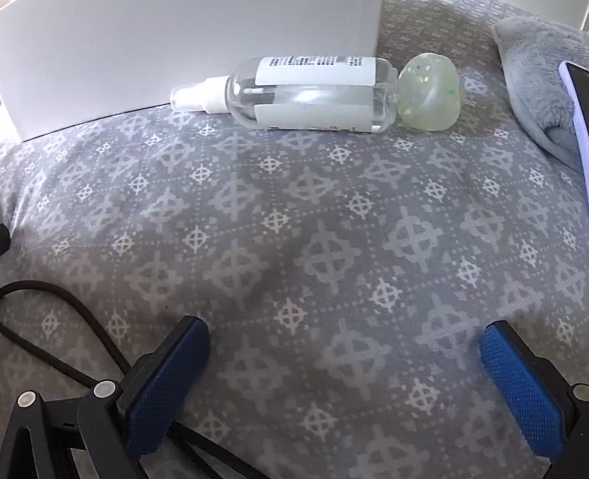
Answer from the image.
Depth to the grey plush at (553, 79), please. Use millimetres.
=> It's roughly 163 millimetres from the lens.
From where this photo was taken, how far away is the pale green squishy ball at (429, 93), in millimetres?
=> It's about 153 millimetres away.
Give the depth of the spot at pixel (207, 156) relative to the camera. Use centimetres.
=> About 17.1 centimetres from the camera.
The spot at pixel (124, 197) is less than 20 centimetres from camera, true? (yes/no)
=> Yes.
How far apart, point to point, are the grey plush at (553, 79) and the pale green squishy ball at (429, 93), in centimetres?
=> About 12.5 centimetres.
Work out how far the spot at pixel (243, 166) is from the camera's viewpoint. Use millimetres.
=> The camera is 165 millimetres from the spot at pixel (243, 166).
